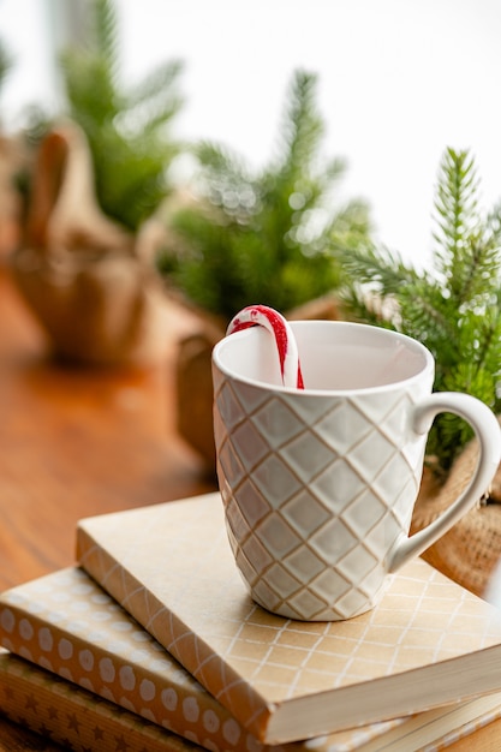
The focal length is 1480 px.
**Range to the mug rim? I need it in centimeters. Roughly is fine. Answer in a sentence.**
It's 57 cm away.

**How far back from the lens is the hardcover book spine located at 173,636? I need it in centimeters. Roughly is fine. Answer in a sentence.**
It's roughly 58 cm from the lens.

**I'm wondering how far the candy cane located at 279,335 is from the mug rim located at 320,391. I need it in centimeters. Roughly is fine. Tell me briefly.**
About 3 cm.

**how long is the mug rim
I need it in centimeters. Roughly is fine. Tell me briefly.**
Estimated 9 cm.

